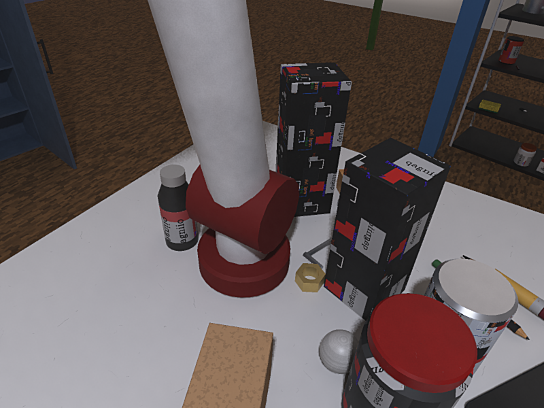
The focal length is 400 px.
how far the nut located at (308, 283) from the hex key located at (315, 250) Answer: 6.9 cm
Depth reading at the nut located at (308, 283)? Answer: The nut located at (308, 283) sits about 48.6 cm away.
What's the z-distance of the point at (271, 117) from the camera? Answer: About 238.5 cm.
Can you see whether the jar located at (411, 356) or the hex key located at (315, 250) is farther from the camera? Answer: It's the hex key.
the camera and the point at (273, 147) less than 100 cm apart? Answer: Yes.
